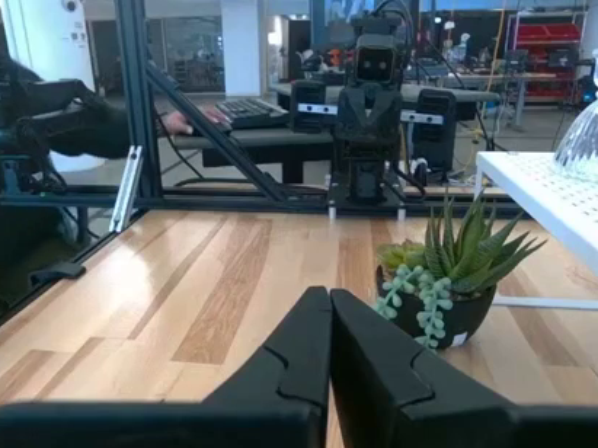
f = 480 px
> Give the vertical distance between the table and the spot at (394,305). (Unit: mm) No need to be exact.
48 mm
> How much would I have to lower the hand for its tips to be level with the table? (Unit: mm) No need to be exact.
190 mm
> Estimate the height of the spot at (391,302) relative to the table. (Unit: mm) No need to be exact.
51 mm
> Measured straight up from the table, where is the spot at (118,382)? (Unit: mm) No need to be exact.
0 mm
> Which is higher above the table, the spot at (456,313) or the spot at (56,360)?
the spot at (456,313)
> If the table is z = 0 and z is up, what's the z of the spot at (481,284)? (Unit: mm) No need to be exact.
73 mm
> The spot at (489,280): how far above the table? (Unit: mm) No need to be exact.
75 mm
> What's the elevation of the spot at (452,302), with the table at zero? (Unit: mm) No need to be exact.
61 mm
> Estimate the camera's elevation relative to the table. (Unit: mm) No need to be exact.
246 mm
